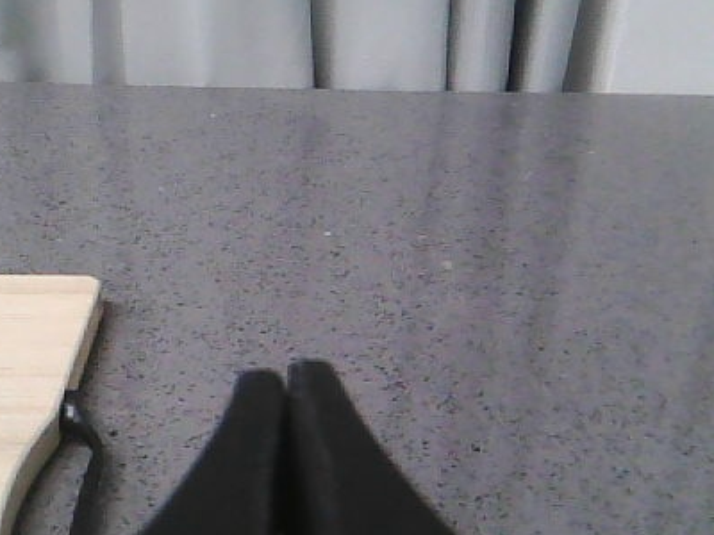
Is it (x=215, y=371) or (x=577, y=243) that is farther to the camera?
(x=577, y=243)

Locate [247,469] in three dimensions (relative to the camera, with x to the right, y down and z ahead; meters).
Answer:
(-0.011, 0.020, 0.088)

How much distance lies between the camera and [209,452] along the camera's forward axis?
9.2cm

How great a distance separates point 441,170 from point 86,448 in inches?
12.89

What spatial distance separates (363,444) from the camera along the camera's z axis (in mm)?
94

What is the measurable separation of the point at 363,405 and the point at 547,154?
12.32 inches

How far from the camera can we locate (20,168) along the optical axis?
56.2cm

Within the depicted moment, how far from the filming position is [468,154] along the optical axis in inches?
24.50

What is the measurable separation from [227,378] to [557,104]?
17.07 inches

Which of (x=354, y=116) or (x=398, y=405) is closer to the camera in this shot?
(x=398, y=405)

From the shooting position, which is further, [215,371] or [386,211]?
[386,211]

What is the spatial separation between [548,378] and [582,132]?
0.315 m

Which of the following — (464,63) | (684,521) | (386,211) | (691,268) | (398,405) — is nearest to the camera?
(684,521)

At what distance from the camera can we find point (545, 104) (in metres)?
0.716

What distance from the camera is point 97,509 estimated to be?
32.3 centimetres

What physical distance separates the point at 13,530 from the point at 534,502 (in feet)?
0.625

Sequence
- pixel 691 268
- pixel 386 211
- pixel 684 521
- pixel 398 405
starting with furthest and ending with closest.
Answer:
1. pixel 386 211
2. pixel 691 268
3. pixel 398 405
4. pixel 684 521

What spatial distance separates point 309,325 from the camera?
1.413ft

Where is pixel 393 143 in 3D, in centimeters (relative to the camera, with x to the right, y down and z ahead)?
(2.7, -9.0, 63.1)

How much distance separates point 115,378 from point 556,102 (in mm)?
468

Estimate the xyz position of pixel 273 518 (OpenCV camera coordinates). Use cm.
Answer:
(-0.8, 2.3, 8.4)

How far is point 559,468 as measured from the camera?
360 millimetres

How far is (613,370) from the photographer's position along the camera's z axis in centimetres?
41.7
